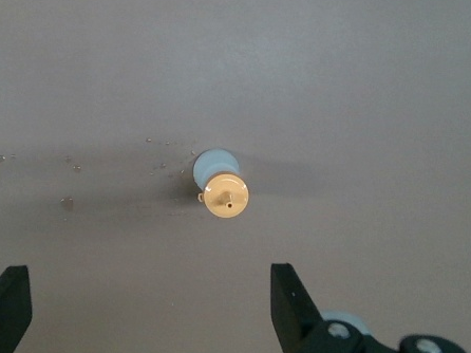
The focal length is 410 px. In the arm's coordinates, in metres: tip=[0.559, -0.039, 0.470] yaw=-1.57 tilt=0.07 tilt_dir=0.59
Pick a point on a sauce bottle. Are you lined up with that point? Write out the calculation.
Sauce bottle: pixel (220, 183)
Going straight down, the gripper lands at: (181, 141)
Error right in the picture ≈ 0.048 m
Error up in the picture ≈ -0.032 m
Picture right, in the arm's axes = (cos(yaw), sin(yaw)) = (cos(-1.57), sin(-1.57)) = (0.001, -1.000)
Picture up, in the arm's axes = (-sin(yaw), cos(yaw)) = (1.000, 0.001)
Move = error right × picture right + error up × picture up = 0.048 × (0.001, -1.000) + (-0.032) × (1.000, 0.001) = (-0.032, -0.048) m
Target = tip + move = (0.559, -0.039) + (-0.032, -0.048) = (0.527, -0.087) m
Length of the move = √((-0.032)² + (-0.048)²) = 0.058 m
Lined up (within 0.02 m)? 0.058 ≥ 0.02, so no
